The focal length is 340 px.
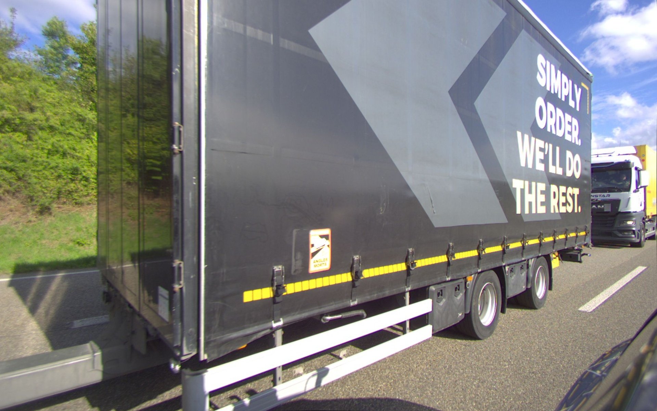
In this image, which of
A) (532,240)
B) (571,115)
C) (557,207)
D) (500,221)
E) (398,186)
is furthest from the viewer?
(571,115)

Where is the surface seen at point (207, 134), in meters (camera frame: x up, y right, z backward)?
(0.30, -0.55, -1.61)

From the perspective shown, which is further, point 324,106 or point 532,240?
point 532,240

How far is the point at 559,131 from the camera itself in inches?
203

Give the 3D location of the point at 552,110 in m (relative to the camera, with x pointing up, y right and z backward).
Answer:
(1.24, 3.22, -4.79)

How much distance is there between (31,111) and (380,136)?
6.50ft

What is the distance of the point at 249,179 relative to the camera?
1.70 metres

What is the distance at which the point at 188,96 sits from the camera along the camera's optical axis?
161 centimetres

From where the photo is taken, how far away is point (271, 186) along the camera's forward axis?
5.81 feet

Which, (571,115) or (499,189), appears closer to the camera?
(499,189)

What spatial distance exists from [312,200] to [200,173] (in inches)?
26.6

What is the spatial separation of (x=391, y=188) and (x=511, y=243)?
8.14ft

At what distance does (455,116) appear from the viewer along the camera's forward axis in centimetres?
308

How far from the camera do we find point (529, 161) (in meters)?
4.28

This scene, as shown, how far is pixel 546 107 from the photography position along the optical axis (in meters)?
4.82

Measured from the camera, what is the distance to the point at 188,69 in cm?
160

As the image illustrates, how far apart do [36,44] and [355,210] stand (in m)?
1.84

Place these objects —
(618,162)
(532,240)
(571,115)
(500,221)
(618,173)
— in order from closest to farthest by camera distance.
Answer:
(500,221) → (532,240) → (571,115) → (618,162) → (618,173)

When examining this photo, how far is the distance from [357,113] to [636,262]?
1099 centimetres

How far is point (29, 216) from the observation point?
5.13 feet

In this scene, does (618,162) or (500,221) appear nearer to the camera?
(500,221)

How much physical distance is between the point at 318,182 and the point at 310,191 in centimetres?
19

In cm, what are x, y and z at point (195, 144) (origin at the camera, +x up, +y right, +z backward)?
(25, -60, -158)
